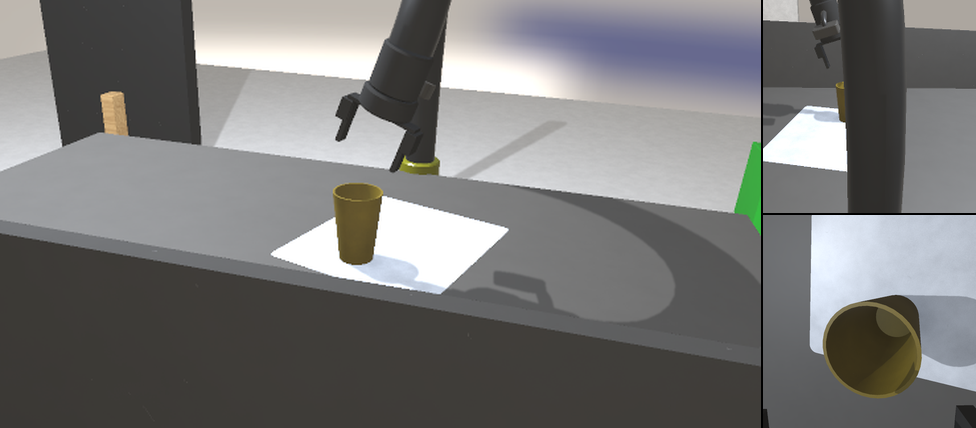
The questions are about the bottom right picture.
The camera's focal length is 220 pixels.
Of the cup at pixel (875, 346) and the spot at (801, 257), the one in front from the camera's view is the cup at pixel (875, 346).
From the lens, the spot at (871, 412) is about 316 millimetres away.
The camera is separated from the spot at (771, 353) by 344 millimetres.
